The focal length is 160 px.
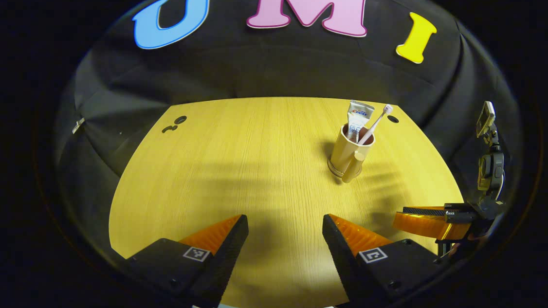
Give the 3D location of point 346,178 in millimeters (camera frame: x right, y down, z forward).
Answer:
(138, 54, 273)

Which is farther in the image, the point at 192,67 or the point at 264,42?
the point at 192,67

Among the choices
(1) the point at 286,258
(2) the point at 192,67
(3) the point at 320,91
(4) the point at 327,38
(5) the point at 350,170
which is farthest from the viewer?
(3) the point at 320,91

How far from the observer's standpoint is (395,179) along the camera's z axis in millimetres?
298

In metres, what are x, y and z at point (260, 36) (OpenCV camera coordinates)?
(-0.048, -0.379, 0.324)

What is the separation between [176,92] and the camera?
0.47 m

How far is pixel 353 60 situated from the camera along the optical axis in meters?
0.39

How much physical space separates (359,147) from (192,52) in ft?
1.80

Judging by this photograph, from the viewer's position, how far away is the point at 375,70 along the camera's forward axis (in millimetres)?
404

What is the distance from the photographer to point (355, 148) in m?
0.26

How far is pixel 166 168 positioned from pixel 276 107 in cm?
40.1

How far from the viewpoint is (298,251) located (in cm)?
21.6

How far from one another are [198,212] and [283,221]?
165 millimetres

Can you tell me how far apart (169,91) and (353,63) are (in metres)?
0.69

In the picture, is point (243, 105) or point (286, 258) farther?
point (243, 105)

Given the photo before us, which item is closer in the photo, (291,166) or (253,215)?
(253,215)

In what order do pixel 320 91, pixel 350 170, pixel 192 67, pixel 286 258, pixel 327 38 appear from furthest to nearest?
pixel 320 91 → pixel 192 67 → pixel 327 38 → pixel 350 170 → pixel 286 258

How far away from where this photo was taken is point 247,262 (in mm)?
201

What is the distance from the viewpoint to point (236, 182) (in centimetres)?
31.4

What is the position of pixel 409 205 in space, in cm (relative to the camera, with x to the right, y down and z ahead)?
(31.5, 14.3, 24.4)

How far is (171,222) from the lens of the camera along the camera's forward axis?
0.785 feet

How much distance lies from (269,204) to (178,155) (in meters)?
0.28

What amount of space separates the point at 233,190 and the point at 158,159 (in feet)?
0.85
